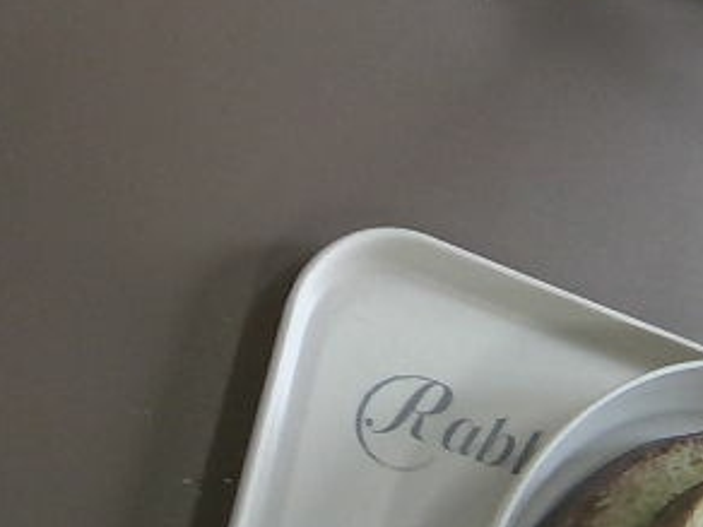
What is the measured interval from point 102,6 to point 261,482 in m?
0.138

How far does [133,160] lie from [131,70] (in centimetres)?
2.7

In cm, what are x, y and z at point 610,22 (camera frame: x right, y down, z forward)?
(8.9, -8.3, 38.3)

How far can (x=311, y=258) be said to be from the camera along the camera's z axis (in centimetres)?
30.5

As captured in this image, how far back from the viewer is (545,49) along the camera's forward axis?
0.368 m

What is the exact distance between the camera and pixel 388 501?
0.300m

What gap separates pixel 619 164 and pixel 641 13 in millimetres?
62

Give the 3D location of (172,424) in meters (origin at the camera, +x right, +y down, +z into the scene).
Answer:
(-0.045, 0.040, 0.283)

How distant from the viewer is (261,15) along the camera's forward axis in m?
0.329

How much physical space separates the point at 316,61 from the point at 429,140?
42 millimetres

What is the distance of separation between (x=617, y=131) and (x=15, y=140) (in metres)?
0.194

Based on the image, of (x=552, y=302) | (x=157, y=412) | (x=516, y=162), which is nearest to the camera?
(x=157, y=412)

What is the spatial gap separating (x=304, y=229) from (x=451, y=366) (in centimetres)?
5.6

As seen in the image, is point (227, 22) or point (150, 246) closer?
point (150, 246)

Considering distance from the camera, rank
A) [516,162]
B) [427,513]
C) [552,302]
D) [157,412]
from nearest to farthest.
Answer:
[157,412] < [427,513] < [552,302] < [516,162]

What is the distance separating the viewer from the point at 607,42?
38.0 centimetres

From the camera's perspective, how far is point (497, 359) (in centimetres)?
32.5

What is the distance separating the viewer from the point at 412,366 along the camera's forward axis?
1.028 feet

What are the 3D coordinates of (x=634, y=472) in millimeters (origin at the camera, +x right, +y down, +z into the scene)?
(79, 58, 324)

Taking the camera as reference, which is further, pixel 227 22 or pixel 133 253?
pixel 227 22

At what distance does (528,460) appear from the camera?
318mm

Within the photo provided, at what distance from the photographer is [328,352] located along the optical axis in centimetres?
30.4
